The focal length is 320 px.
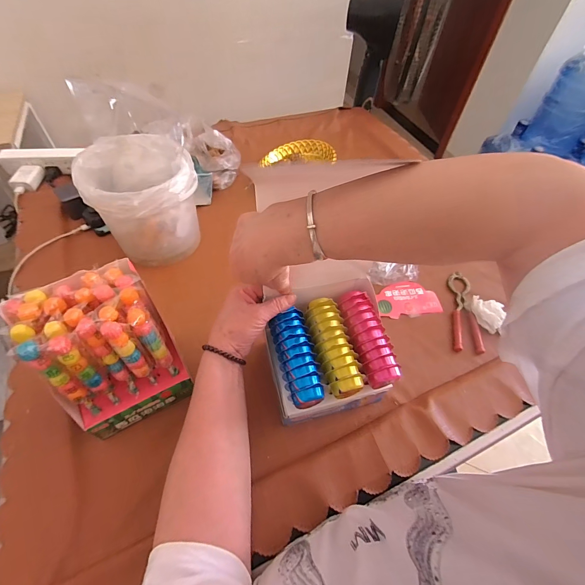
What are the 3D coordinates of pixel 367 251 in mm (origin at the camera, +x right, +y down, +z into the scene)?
(62, -34, 260)

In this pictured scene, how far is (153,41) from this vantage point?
1172 mm

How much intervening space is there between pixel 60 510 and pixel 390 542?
36.2cm

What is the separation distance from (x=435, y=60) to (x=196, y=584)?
9.548ft

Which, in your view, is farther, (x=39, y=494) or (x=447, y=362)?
(x=447, y=362)

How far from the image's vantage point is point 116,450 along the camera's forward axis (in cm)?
40.7

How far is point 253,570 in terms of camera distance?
1.083 ft

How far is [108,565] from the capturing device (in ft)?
1.111

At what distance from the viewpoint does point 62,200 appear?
61.8 centimetres

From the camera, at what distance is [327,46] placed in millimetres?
1178

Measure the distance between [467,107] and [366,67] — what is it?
3.813 feet

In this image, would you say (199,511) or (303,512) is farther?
(303,512)

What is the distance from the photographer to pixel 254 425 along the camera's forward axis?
1.379 feet

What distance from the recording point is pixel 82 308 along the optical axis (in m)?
0.324

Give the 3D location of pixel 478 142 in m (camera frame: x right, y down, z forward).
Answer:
(1.094, -0.882, 1.846)

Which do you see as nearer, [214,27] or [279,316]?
[279,316]

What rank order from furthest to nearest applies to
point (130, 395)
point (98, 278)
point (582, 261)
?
point (130, 395)
point (98, 278)
point (582, 261)

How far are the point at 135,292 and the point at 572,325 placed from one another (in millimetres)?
357

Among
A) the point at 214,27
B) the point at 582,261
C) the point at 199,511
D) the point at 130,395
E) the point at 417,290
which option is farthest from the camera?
the point at 214,27

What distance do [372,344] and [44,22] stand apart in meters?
1.410

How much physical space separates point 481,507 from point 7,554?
0.469 metres

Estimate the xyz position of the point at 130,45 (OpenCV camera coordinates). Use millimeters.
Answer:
(-583, -891, 1158)

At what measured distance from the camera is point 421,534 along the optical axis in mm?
248
